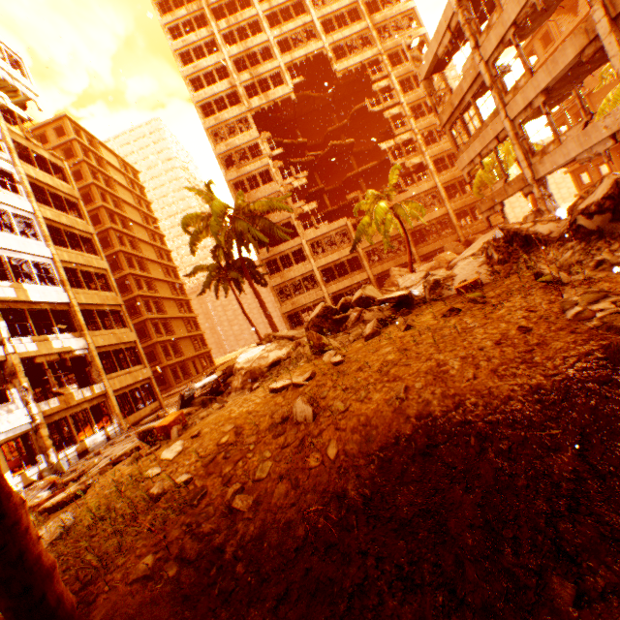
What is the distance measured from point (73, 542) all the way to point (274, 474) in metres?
3.08

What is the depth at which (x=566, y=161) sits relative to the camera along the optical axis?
41.6ft

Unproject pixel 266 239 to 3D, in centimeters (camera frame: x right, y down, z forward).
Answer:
(-257, -418, 1847)

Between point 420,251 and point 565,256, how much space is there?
27.7 meters

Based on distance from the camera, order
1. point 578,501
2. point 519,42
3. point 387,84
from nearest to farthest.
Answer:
point 578,501
point 519,42
point 387,84

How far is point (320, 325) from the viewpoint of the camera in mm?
9727

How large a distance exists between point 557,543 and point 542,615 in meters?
0.56

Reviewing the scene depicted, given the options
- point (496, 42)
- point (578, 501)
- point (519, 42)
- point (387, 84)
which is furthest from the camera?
point (387, 84)

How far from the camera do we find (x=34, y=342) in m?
15.9

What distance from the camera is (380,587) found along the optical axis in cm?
291

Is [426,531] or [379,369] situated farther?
[379,369]

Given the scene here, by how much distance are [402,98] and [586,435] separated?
37627 mm

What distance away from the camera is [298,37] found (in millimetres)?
33938

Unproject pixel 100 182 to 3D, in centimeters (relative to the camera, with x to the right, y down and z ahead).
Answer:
(-2732, -1659, 4038)

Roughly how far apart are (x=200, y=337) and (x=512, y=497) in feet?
171

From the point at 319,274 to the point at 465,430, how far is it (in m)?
28.9

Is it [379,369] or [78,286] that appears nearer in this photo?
[379,369]

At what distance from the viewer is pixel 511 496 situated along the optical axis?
3.03 meters

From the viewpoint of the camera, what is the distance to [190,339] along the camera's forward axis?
4744 centimetres

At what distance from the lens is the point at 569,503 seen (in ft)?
9.32

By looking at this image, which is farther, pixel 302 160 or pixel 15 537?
pixel 302 160

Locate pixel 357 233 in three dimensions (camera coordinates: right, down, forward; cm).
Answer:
(326, -517, 2109)

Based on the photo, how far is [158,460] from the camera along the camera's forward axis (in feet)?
19.2
